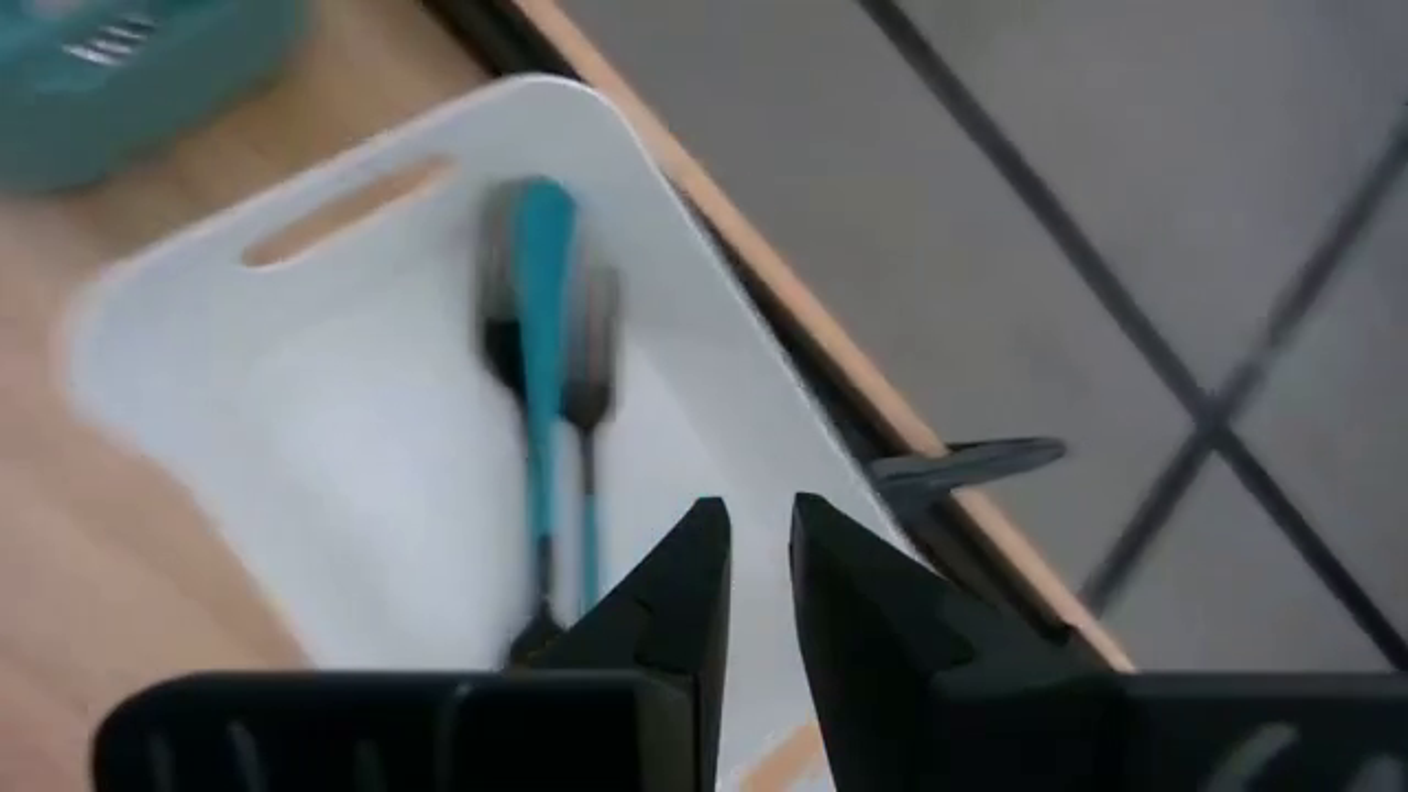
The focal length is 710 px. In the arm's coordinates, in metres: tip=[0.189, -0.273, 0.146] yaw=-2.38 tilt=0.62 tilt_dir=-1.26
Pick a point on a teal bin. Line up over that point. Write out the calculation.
Teal bin: at (119, 69)
Spot straight below the gripper: (604, 528)
Offset right in the image ≈ -0.136 m
Offset up in the image ≈ 0.112 m
Image right, in the arm's axes = (cos(yaw), sin(yaw)) = (cos(-2.38), sin(-2.38)) = (-0.724, -0.690)
Image up, in the arm's axes = (-sin(yaw), cos(yaw)) = (0.690, -0.724)
Move = offset right × image right + offset up × image up = -0.136 × (-0.724, -0.690) + 0.112 × (0.690, -0.724) = (0.176, 0.013) m
New position = tip + move = (0.189, -0.273) + (0.176, 0.013) = (0.365, -0.260) m
Distance to move = √(0.176² + 0.013²) = 0.176 m
Lined up before the move (within 0.02 m)? 0.176 ≥ 0.02, so no
